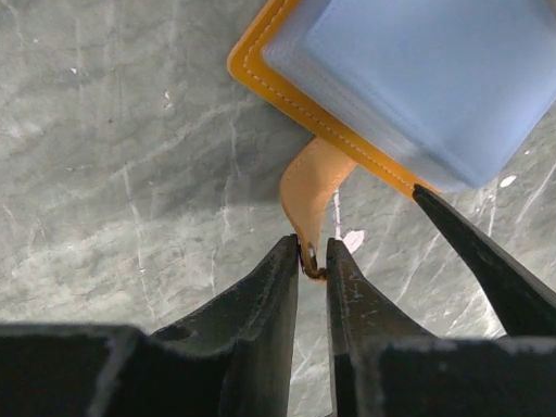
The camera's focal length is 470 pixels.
depth reading for point x=361, y=201 (millimetres): 179
point x=7, y=167 to point x=275, y=285 dist (millimetres): 81
point x=275, y=285 depth from viewpoint (millimetres): 103
viewer distance to point x=345, y=219 (millimetres): 183
distance camera to point x=7, y=167 (millimetres): 131
distance point x=458, y=240 to point x=361, y=201 (millimetres): 52
measured depth of point x=483, y=327 (millimetres): 274
